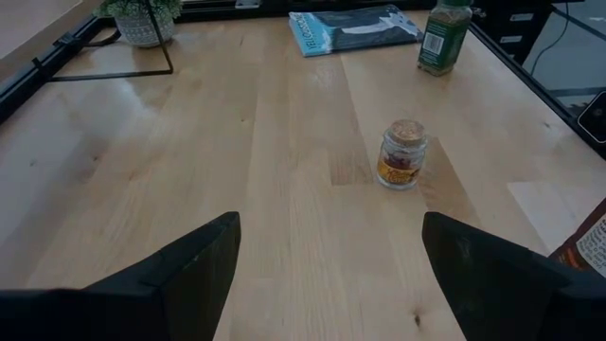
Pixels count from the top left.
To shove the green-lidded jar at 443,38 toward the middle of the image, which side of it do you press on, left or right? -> Right.
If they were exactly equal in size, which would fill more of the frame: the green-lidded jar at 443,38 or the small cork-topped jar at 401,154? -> The small cork-topped jar.
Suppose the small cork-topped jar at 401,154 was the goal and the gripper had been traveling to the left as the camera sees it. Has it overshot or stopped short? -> Overshot.
